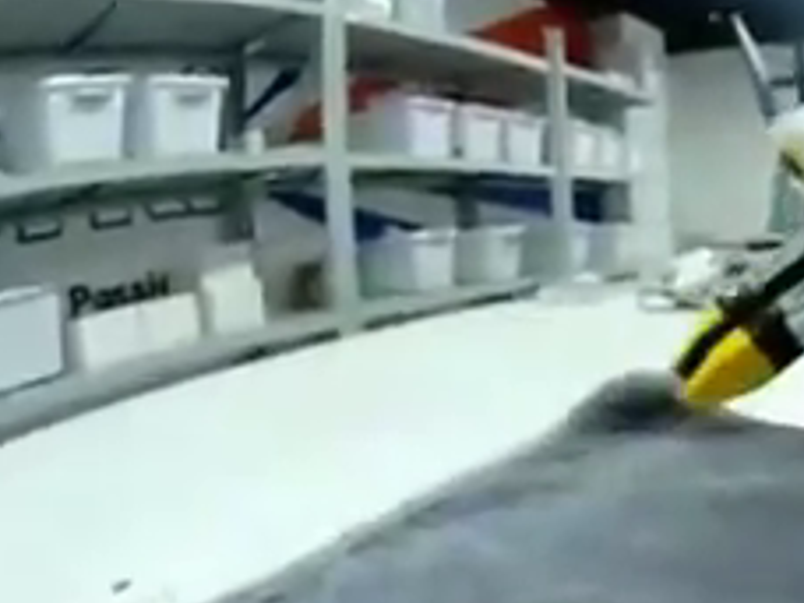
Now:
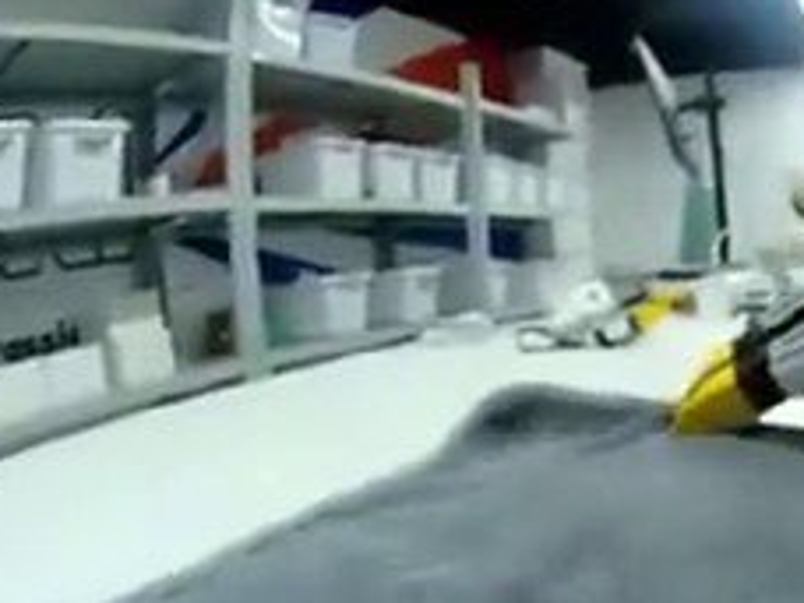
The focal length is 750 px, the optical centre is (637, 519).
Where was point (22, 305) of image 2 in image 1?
[113, 254]
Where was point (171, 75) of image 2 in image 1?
[261, 34]
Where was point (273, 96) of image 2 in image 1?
[364, 56]
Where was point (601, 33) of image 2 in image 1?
[682, 2]
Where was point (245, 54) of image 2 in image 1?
[339, 15]
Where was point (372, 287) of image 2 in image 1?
[457, 244]
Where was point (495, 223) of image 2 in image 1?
[578, 186]
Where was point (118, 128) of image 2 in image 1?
[214, 84]
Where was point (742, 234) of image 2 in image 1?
out of view
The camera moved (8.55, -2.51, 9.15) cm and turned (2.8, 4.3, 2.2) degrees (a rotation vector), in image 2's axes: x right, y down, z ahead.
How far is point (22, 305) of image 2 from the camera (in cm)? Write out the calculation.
Same point in image 1: (113, 254)
Lens distortion: too large to triangulate
Estimated depth ~ 186.4 cm
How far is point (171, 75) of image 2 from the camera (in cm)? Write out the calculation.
Same point in image 1: (261, 34)
Lens distortion: too large to triangulate
Estimated depth ~ 192.2 cm
